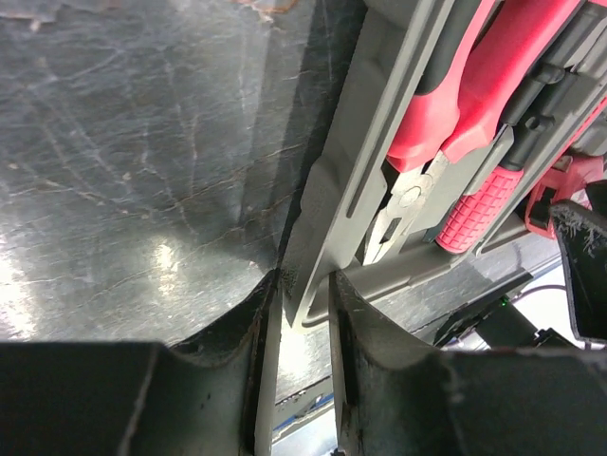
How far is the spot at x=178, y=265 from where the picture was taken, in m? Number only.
0.124
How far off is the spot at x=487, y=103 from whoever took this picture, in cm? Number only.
11.2
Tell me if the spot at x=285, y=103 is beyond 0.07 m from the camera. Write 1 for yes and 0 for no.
1
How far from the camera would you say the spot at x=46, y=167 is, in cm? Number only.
7.9
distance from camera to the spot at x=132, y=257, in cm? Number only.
11.0
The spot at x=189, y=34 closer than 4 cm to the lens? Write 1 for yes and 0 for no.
0
